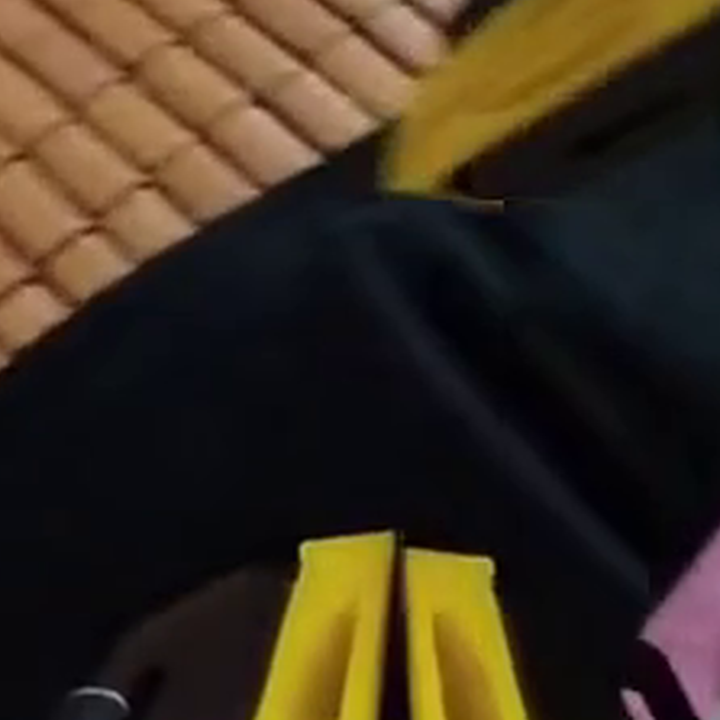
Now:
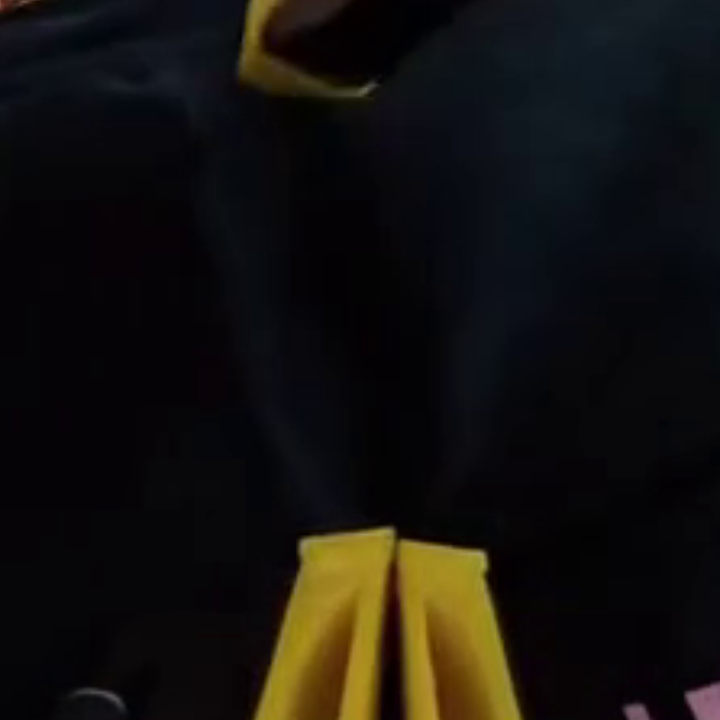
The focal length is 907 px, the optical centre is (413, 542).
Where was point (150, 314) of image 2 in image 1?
out of view
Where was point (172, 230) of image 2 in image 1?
out of view
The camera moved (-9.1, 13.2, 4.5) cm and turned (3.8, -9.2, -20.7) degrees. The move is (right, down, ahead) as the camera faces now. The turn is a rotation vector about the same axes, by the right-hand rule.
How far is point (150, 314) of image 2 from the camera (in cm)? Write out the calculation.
Match in image 1: out of view, so can't triangulate
Depth by eye ~ 19.7 cm
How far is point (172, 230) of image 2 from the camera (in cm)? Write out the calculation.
Match in image 1: out of view, so can't triangulate
Depth by eye ~ 20.1 cm
